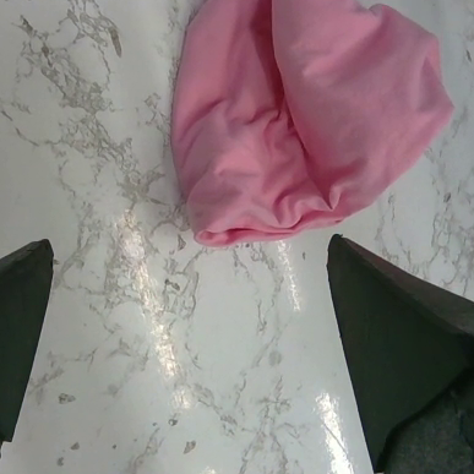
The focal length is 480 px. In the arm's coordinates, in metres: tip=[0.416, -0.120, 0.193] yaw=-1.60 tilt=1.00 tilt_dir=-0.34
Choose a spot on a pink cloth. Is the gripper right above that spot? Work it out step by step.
Pink cloth: at (312, 98)
Where the gripper would land: (73, 231)
Gap right in the image: about 0.139 m
Gap up in the image: about 0.085 m
Image right, in the arm's axes = (cos(yaw), sin(yaw)) = (cos(-1.60), sin(-1.60)) = (-0.029, -1.000)
Image up, in the arm's axes = (-sin(yaw), cos(yaw)) = (1.000, -0.029)
Move = gap right * image right + gap up * image up = 0.139 * (-0.029, -1.000) + 0.085 * (1.000, -0.029) = (0.081, -0.141) m
New position = tip + move = (0.416, -0.120) + (0.081, -0.141) = (0.497, -0.261) m
Distance to move = sqrt(0.081^2 + (-0.141)^2) = 0.163 m
Lined up (within 0.02 m)? 0.163 >= 0.02, so no
